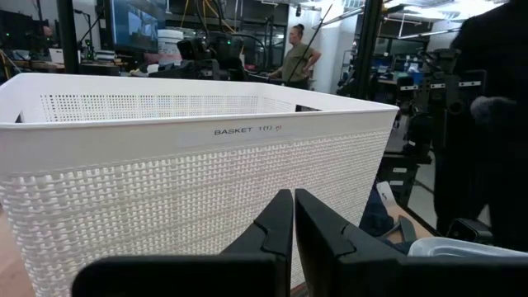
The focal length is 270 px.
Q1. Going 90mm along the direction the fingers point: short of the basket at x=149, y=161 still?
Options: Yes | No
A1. No

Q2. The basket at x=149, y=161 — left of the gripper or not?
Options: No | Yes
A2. Yes

